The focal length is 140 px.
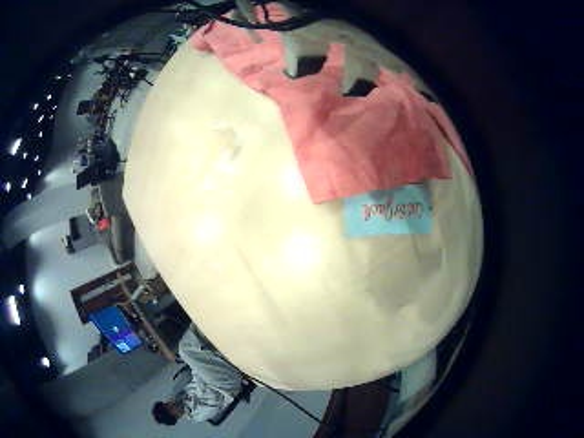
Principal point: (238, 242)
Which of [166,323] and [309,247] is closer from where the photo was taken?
[309,247]

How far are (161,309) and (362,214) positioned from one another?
1172 millimetres

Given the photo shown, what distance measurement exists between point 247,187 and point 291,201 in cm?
4.6

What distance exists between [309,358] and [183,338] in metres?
0.900

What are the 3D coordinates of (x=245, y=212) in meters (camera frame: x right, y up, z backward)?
(0.007, 0.032, -0.142)

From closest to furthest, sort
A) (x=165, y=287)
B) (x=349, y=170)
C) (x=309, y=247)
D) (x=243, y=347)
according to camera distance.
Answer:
1. (x=349, y=170)
2. (x=309, y=247)
3. (x=243, y=347)
4. (x=165, y=287)

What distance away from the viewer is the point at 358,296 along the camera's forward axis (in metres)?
0.100

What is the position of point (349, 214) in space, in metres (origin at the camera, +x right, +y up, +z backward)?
(0.089, 0.023, -0.090)

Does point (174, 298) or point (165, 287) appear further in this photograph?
point (165, 287)

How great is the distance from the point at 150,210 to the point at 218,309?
0.250m

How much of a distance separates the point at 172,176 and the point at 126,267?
177.26 inches

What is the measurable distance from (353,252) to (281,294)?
8.8 cm

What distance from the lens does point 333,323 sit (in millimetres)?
121

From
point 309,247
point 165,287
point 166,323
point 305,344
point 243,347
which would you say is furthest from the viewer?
point 165,287

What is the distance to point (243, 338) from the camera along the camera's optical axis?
8.69 inches

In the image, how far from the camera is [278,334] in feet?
0.560

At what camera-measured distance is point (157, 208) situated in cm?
24.3

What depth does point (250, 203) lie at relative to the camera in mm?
135

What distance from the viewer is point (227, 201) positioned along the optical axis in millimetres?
150

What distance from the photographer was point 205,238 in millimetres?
188

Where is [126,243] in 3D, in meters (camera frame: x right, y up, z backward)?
(-2.891, -0.018, -2.909)

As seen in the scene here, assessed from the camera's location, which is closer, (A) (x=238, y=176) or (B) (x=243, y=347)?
(A) (x=238, y=176)

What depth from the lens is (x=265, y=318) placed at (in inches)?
6.83
